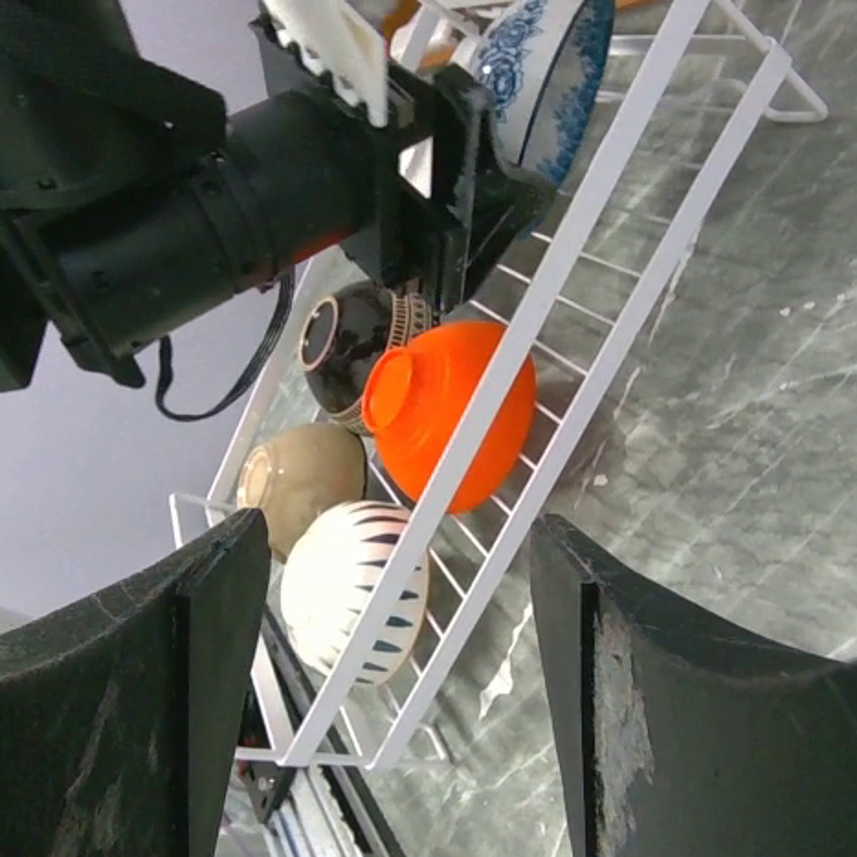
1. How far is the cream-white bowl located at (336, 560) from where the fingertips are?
The cream-white bowl located at (336, 560) lies roughly 26.0 centimeters from the fingertips.
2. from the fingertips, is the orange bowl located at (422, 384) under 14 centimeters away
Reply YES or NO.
NO.
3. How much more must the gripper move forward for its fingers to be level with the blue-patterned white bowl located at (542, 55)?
Along where the gripper points, the separation between its tips and the blue-patterned white bowl located at (542, 55) is 22.6 centimeters.
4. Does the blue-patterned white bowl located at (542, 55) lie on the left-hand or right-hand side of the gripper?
To bring the tool in line with the blue-patterned white bowl located at (542, 55), nudge it right.
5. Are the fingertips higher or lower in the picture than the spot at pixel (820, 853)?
The fingertips are higher in the picture.
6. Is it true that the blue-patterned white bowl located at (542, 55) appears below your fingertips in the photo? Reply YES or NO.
NO.
